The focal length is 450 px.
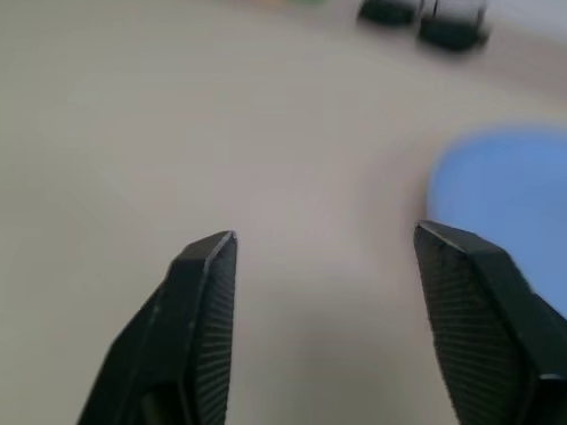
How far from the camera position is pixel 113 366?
0.062 meters

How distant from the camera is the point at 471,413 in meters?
0.072

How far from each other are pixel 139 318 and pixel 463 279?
0.052m

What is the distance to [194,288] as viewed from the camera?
2.78 inches

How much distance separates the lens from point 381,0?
1.651 ft

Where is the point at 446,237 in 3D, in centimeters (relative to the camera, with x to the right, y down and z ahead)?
(3.1, 0.5, 8.6)

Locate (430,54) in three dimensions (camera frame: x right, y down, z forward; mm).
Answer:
(150, -162, 461)

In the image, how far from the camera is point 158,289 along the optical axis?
7.1 centimetres

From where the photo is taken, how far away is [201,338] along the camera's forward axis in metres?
0.067

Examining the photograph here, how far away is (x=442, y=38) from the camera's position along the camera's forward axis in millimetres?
453

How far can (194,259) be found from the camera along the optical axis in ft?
0.253

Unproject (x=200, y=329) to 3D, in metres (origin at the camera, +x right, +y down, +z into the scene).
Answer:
(-0.012, 0.018, 0.067)

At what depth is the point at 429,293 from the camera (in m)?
0.093
